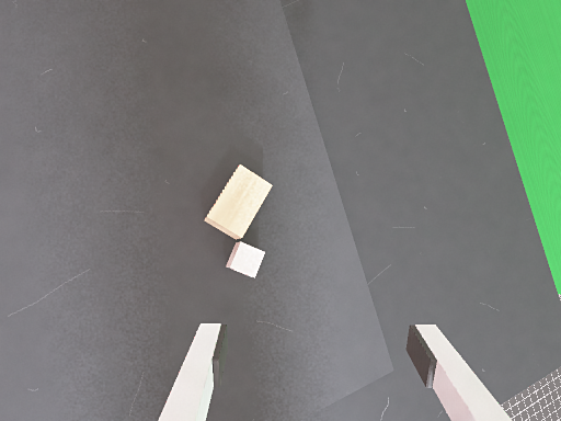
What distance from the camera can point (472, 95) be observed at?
0.35 meters

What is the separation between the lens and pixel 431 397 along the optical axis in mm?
288

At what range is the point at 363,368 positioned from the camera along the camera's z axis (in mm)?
268

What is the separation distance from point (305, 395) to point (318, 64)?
27.8 centimetres

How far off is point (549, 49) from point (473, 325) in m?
0.42

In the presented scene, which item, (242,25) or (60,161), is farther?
(242,25)

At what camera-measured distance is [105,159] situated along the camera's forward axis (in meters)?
0.23

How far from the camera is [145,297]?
22.5 centimetres

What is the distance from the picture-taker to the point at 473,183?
0.34 m

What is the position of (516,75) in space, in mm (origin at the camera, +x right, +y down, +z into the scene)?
(372, -213, 518)

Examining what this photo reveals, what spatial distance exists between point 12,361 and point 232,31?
0.914ft

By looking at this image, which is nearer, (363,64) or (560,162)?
(363,64)

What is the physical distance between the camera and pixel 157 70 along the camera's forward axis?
248 millimetres

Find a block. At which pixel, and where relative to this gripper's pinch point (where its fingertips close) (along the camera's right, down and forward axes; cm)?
(245, 259), offset (-3.9, -1.6, 10.0)

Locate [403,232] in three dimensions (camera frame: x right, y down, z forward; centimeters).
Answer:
(11.3, 2.1, 30.1)

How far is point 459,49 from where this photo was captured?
35.5cm

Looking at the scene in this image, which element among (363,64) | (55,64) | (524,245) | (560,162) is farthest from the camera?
(560,162)

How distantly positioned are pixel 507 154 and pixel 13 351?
1.518 feet
